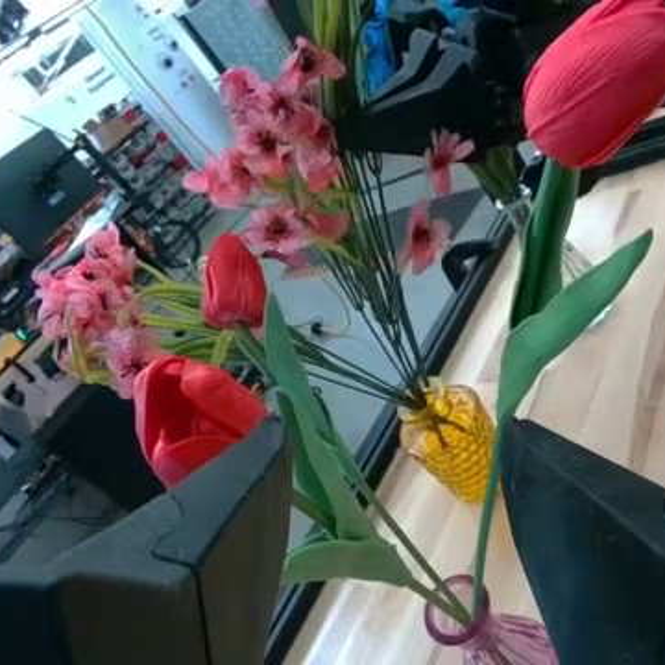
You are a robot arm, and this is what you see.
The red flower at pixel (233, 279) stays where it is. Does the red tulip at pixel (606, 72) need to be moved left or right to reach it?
left
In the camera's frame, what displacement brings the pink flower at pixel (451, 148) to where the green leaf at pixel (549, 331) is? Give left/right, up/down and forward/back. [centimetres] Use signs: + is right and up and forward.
+0.7, -9.8, -13.1
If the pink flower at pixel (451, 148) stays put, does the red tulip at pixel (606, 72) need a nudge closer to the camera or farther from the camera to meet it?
farther
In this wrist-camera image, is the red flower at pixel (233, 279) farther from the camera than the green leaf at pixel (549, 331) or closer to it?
farther
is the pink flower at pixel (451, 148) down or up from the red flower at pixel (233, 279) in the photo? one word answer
up
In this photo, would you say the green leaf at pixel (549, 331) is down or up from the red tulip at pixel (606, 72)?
down
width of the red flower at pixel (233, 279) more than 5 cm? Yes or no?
No
